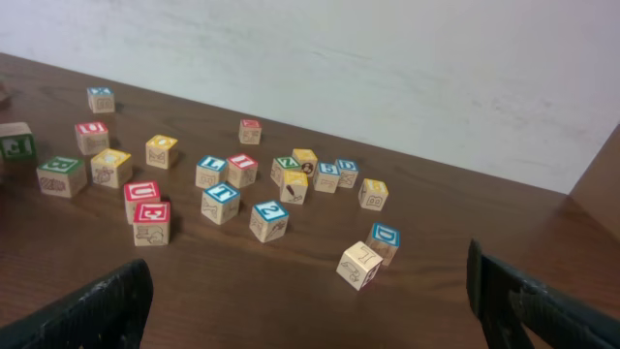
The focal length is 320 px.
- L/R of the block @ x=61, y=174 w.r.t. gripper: left
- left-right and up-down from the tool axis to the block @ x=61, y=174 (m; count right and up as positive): (-0.247, -0.059)
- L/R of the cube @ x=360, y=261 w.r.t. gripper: right
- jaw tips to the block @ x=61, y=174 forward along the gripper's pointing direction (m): 0.209
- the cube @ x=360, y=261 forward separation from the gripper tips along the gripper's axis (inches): 6.8
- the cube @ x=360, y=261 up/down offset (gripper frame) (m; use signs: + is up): -0.135
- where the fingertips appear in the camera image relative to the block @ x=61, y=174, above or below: below
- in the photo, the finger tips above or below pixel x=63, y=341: above
